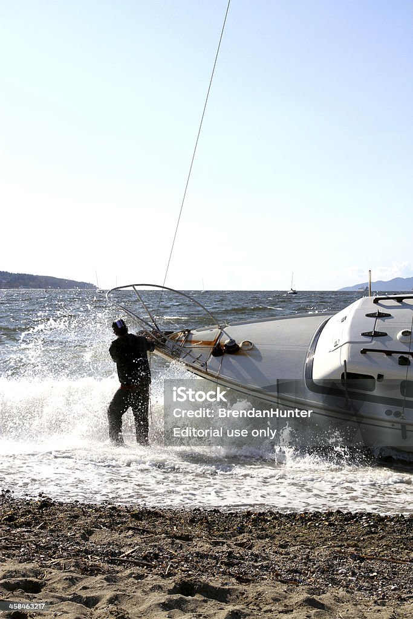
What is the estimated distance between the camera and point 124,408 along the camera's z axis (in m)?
8.07

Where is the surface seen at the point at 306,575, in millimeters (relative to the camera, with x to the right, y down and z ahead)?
(745, 1988, 3824)

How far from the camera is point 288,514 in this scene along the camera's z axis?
5.29 m

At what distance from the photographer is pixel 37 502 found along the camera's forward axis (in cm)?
532

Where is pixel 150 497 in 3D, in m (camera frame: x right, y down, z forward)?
(-0.62, 2.10, 5.74)

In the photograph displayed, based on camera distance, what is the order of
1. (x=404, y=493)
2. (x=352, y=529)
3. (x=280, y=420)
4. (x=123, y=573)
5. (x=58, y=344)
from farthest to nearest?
(x=58, y=344), (x=280, y=420), (x=404, y=493), (x=352, y=529), (x=123, y=573)

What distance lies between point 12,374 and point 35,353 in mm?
3892

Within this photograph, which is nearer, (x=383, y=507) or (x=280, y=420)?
(x=383, y=507)

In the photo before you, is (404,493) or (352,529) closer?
(352,529)

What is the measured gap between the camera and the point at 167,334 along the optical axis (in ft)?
33.7

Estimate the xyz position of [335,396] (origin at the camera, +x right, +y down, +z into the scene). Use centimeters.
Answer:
(181, 122, 717)

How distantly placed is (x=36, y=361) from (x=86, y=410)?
6.12m

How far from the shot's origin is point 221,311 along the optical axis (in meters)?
28.0

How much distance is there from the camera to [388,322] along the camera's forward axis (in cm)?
752

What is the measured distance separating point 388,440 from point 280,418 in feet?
4.99

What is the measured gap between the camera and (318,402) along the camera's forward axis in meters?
7.23

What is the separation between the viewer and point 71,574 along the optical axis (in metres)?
3.58

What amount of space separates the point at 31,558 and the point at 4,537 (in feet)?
1.95

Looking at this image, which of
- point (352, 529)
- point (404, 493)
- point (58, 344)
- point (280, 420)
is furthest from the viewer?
point (58, 344)

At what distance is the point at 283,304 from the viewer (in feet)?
119

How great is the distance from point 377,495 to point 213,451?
2546 millimetres

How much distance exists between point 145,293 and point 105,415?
66.0 metres

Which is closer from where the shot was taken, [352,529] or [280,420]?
[352,529]
